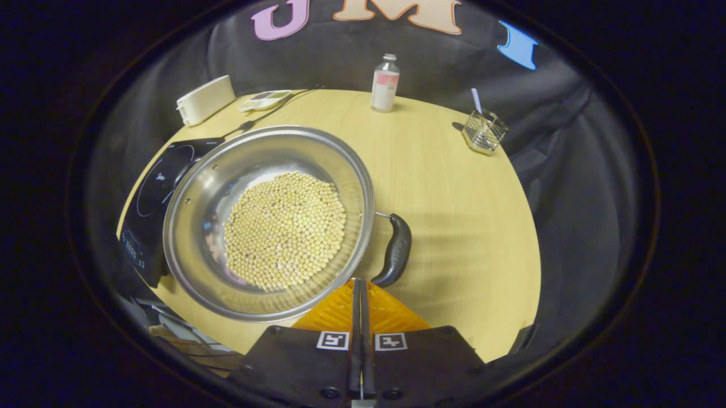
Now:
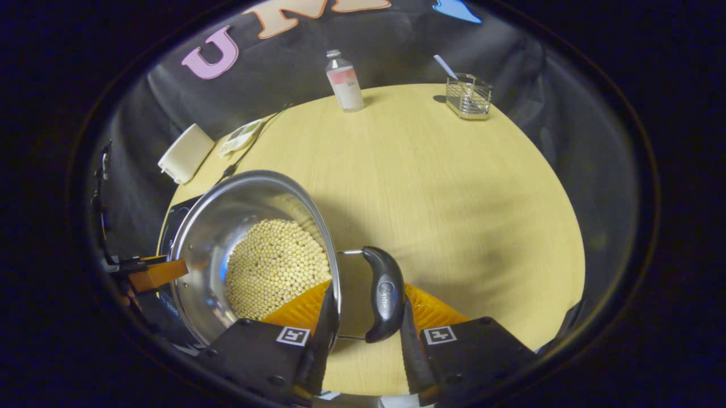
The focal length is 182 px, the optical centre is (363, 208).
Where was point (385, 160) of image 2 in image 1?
[399, 162]
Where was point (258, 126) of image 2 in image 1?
[286, 96]
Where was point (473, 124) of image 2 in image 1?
[478, 156]
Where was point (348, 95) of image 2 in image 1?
[383, 97]
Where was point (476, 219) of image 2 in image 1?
[459, 228]
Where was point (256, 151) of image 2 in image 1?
[278, 116]
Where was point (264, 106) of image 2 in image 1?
[298, 80]
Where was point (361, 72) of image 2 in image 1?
[400, 81]
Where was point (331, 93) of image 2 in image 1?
[367, 89]
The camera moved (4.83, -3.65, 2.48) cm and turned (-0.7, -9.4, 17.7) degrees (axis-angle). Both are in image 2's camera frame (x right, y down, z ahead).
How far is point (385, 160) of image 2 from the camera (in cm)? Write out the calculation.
Match in image 1: (399, 162)
Lens distortion: too large to triangulate
Estimated depth ≈ 28.3 cm
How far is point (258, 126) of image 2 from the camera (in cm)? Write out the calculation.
Match in image 1: (286, 96)
Lens distortion: too large to triangulate
Estimated depth ≈ 46.6 cm
